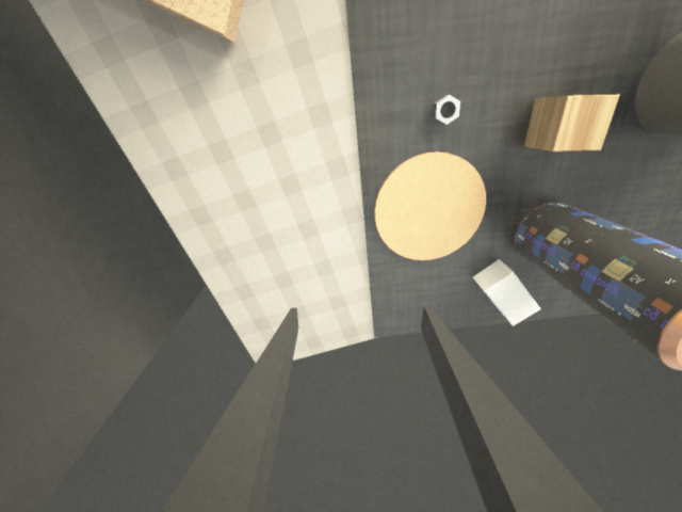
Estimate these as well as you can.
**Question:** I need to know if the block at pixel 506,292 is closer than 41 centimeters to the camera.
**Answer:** Yes

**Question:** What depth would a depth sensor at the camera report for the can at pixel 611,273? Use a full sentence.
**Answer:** The distance from the camera to the can at pixel 611,273 comes out to 17 centimeters.

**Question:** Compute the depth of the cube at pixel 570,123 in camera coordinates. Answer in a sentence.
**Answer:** Along the camera's viewing axis, the cube at pixel 570,123 is 19 centimeters out.

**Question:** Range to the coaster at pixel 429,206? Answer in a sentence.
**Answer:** The distance from the camera to the coaster at pixel 429,206 is 24 centimeters.

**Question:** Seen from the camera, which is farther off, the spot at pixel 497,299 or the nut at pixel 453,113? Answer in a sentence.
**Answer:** Of the two, the spot at pixel 497,299 and the nut at pixel 453,113, the farther is the spot at pixel 497,299.

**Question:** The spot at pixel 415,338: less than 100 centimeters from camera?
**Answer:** No

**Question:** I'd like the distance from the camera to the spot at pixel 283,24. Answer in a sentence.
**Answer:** Measured from the camera, the spot at pixel 283,24 is 19 centimeters away.

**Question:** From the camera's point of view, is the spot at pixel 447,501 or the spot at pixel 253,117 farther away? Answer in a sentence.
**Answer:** Seen from the camera, of the spot at pixel 253,117 and the spot at pixel 447,501 the further one is the spot at pixel 447,501.

